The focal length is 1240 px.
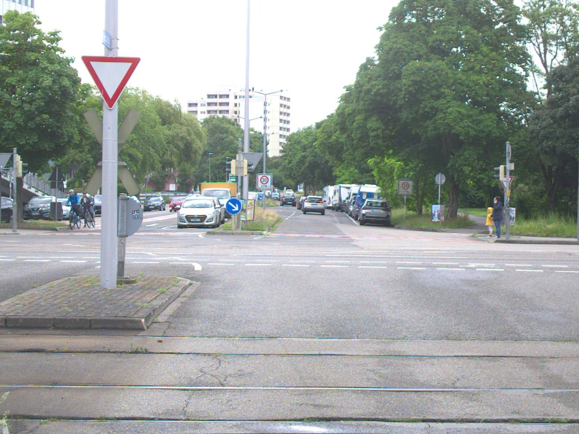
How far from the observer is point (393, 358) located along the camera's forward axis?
38.7 ft

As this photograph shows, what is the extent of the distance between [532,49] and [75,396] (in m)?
58.8

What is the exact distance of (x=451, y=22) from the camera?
66.5 metres

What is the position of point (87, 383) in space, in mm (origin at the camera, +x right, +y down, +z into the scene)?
(-1612, 1318, 9866)

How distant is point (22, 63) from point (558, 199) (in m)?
32.0

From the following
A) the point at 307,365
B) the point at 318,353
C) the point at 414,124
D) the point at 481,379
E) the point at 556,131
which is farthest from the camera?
the point at 414,124

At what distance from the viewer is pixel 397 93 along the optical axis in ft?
219

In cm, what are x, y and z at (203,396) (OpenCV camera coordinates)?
(-65, 137, 948)

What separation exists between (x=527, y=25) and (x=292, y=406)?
59736 millimetres

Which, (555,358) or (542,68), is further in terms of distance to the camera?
(542,68)

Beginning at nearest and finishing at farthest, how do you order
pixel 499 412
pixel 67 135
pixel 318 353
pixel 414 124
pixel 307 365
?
pixel 499 412 → pixel 307 365 → pixel 318 353 → pixel 67 135 → pixel 414 124

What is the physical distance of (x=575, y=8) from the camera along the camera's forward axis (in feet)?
207

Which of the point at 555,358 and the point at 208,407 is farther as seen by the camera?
the point at 555,358

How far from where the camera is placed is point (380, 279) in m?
19.7

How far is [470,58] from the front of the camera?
6568cm

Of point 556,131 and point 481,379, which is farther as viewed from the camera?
point 556,131

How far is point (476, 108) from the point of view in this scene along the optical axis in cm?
6415

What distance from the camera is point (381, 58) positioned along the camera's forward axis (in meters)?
69.9

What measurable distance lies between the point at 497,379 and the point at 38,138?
42362 millimetres

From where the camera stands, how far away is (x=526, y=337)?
45.0ft

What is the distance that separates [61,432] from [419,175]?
70287mm

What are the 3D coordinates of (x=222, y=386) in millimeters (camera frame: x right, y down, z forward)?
(-535, 1348, 9899)

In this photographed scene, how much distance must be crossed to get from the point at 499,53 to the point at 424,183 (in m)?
13.1
